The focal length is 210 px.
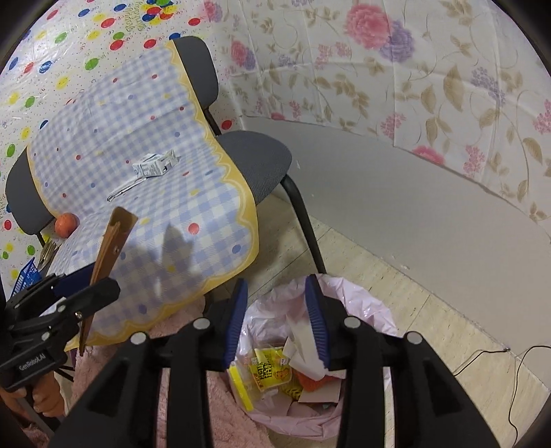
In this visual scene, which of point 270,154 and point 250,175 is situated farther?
point 270,154

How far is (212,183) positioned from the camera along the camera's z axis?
0.300 metres

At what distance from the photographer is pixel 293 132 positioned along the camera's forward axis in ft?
2.082

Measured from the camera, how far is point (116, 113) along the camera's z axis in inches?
14.90

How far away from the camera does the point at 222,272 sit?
0.298 meters

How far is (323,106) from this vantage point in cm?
47.3

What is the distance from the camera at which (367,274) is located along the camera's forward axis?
25.32 inches

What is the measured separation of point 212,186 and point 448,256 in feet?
1.840

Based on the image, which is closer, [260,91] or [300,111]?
[300,111]

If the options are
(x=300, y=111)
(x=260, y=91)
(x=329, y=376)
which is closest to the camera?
(x=329, y=376)

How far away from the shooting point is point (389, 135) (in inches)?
14.99

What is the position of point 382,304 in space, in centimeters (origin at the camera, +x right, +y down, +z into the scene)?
(17.7, 11.9, 30.3)

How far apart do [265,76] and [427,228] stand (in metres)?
0.647

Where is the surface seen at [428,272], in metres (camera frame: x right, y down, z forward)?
(0.450, 0.118, 0.496)

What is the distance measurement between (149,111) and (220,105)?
1.314 ft

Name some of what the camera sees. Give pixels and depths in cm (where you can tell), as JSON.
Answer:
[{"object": "pink trash bag", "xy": [365, 310], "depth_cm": 30.7}, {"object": "orange fruit", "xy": [65, 224]}, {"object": "checked cloth", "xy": [138, 145], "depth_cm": 45.0}]

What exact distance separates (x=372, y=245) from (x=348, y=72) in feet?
1.737

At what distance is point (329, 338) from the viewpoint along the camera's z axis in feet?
0.236
